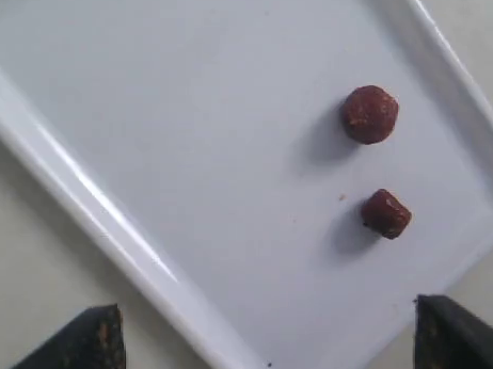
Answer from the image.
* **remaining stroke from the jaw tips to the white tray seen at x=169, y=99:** 15.2 centimeters.
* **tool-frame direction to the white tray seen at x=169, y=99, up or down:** Up.
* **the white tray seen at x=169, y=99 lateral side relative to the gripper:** Left.
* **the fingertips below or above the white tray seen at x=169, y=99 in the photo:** Below.
